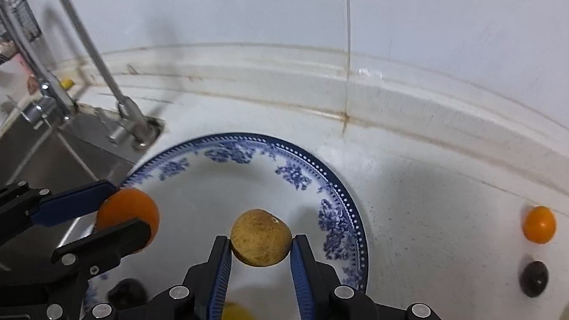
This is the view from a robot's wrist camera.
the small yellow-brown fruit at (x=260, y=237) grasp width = 3 centimetres.
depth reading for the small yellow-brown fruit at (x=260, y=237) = 11 centimetres.
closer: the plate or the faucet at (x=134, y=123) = The plate.
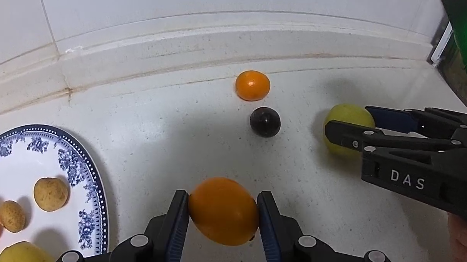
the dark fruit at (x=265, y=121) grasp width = 3 centimetres.
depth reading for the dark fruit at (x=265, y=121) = 19 centimetres.
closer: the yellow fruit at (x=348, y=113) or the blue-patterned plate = The blue-patterned plate.
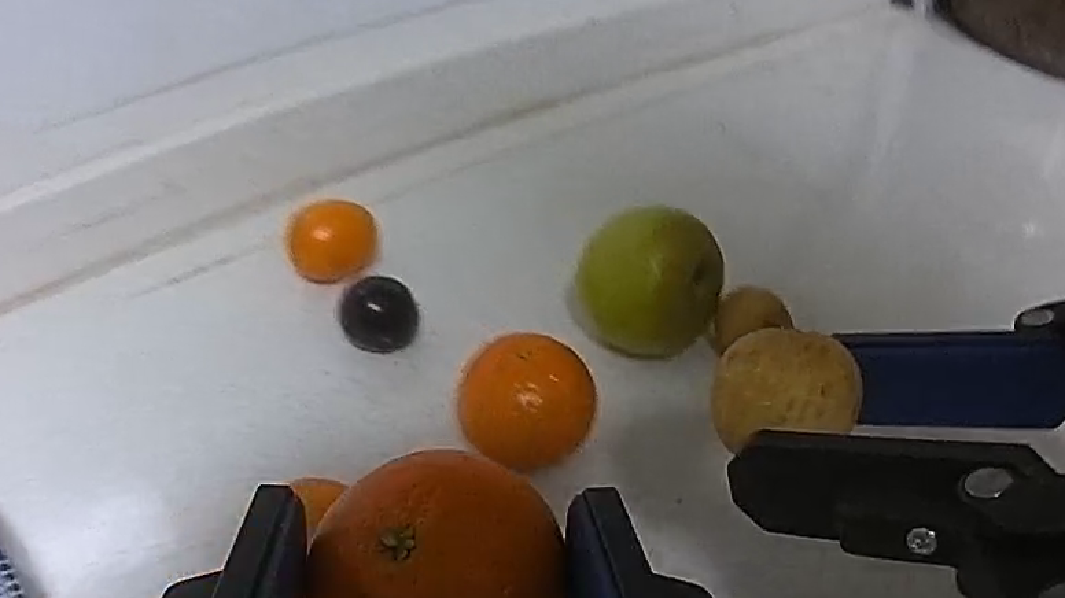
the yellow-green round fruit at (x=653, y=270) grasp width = 5 centimetres.
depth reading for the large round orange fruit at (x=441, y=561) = 11 centimetres.
